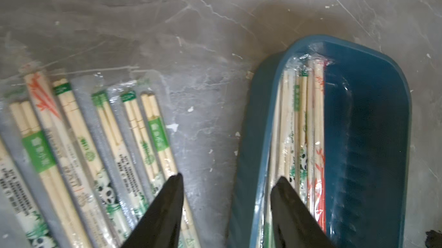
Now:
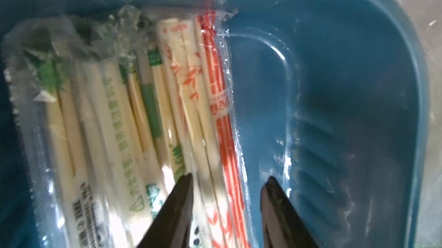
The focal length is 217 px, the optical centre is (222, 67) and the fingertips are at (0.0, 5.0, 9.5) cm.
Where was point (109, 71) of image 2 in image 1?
[297, 73]
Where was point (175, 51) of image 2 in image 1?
[317, 71]
